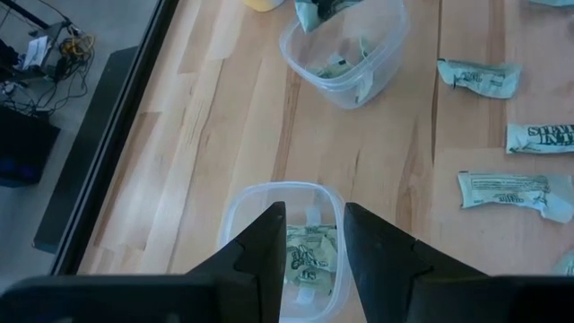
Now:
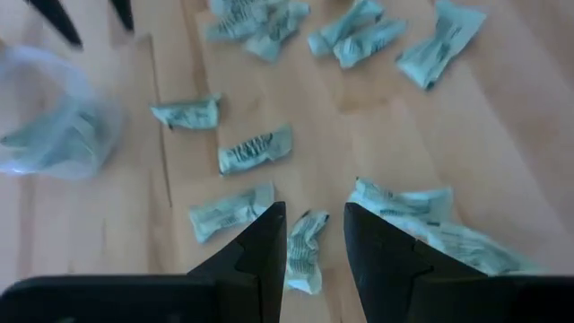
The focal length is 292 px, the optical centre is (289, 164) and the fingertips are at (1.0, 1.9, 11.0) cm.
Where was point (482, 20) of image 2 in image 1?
out of view
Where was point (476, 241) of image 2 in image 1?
out of view
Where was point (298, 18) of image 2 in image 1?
out of view
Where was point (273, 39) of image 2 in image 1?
out of view
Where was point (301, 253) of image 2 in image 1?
out of view
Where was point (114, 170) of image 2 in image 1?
[378, 112]
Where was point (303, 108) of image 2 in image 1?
out of view
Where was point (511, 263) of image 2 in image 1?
out of view
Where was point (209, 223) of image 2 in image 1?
[484, 193]
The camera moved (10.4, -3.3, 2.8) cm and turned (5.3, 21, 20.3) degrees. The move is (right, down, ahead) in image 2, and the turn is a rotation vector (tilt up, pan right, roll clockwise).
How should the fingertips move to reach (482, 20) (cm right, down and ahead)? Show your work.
Same point in image 1: out of view, so can't triangulate
Estimated depth ≈ 18.8 cm
Right of the camera ≈ 12.7 cm
Down from the camera ≈ -9.4 cm
Offset = (right, down, depth) − fingertips = (12.7, -9.4, 18.8) − (1.0, 1.9, 11.0) = (11.7, -11.3, 7.8) cm
Between the fingers? no
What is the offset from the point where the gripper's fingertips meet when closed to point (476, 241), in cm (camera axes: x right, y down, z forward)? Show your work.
Same point in image 1: out of view, so can't triangulate
Estimated depth ≈ 15.0 cm
Right of the camera ≈ 9.8 cm
Down from the camera ≈ 4.0 cm
Offset = (right, down, depth) − fingertips = (9.8, 4.0, 15.0) − (1.0, 1.9, 11.0) = (8.8, 2.1, 4.0) cm
Between the fingers? no
